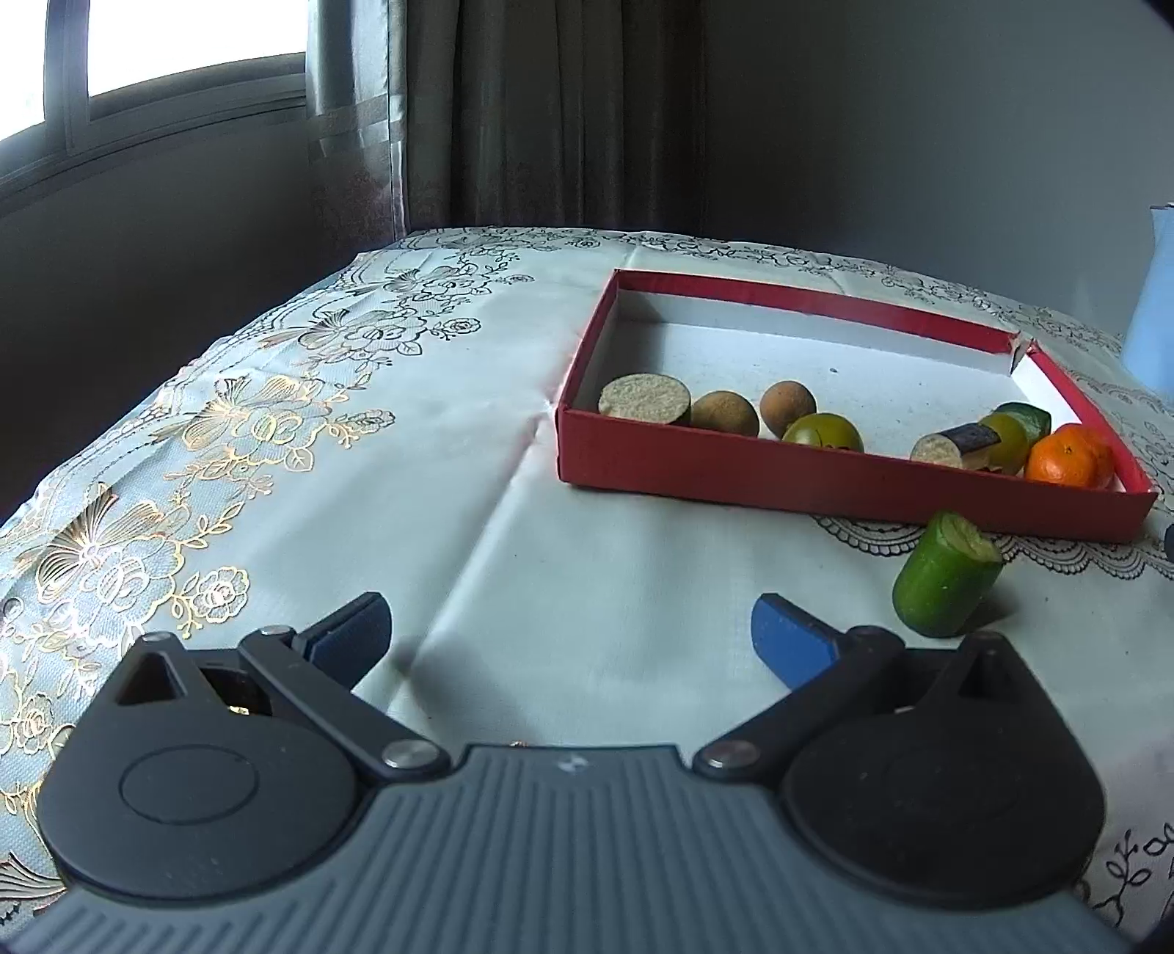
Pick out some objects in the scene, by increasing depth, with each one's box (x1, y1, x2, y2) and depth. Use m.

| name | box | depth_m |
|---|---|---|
| green cucumber piece | [892, 511, 1004, 638] | 0.139 |
| yellow-green round fruit | [782, 412, 864, 451] | 0.193 |
| yellow-green round fruit | [979, 412, 1031, 476] | 0.197 |
| green cucumber piece | [994, 402, 1051, 446] | 0.217 |
| patterned white tablecloth | [0, 229, 1174, 933] | 0.252 |
| red cardboard box | [555, 270, 1157, 542] | 0.300 |
| gray curtain | [307, 0, 406, 267] | 0.563 |
| gray curtain | [406, 0, 705, 233] | 0.689 |

